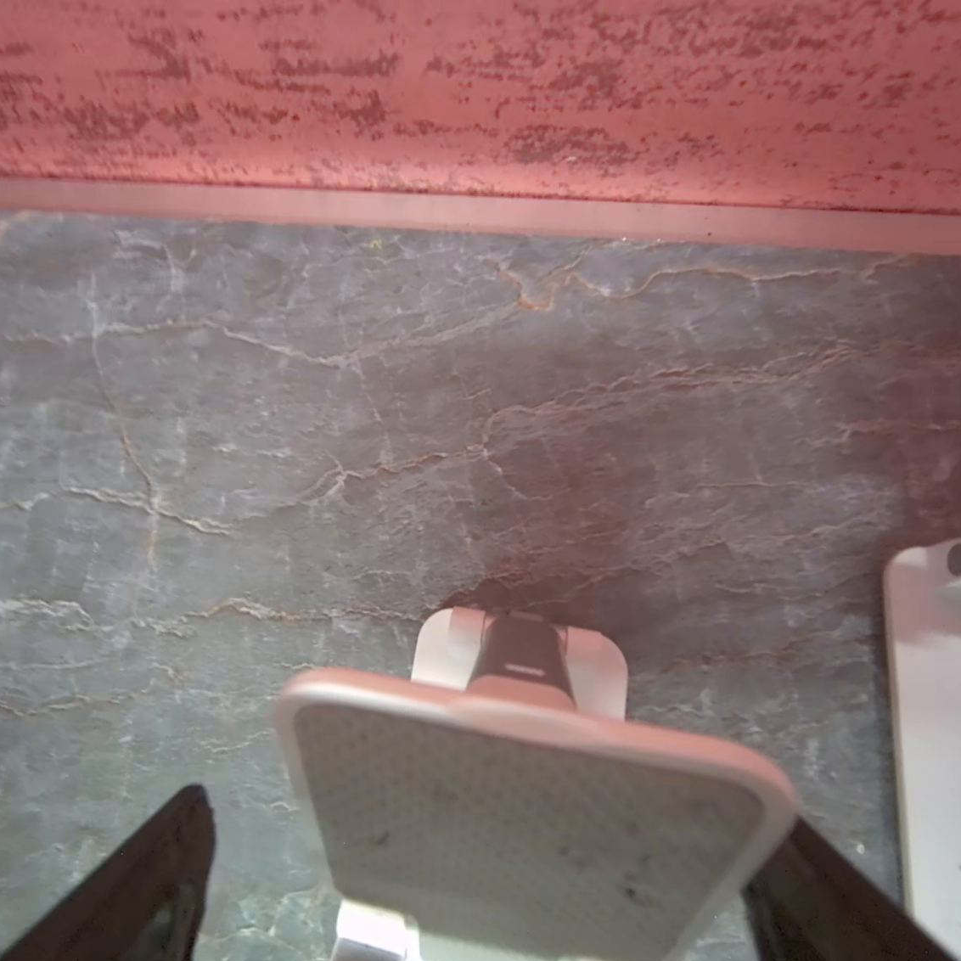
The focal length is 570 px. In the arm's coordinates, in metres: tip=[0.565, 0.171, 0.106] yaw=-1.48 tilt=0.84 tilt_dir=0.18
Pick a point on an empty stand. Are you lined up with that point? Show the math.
Empty stand: pixel (538, 795)
Going straight down, the gripper lands at: (456, 821)
Error right in the image: about 0.014 m
Error up in the image: about 0.006 m
Image right, in the arm's axes = (cos(yaw), sin(yaw)) = (cos(-1.48), sin(-1.48)) = (0.091, -0.996)
Image up, in the arm's axes = (-sin(yaw), cos(yaw)) = (0.996, 0.091)
Move = error right * image right + error up * image up = 0.014 * (0.091, -0.996) + 0.006 * (0.996, 0.091) = (0.007, -0.013) m
New position = tip + move = (0.565, 0.171) + (0.007, -0.013) = (0.572, 0.158) m
Length of the move = sqrt(0.007^2 + (-0.013)^2) = 0.015 m
Lined up (within 0.02 m)? 0.015 < 0.02, so yes
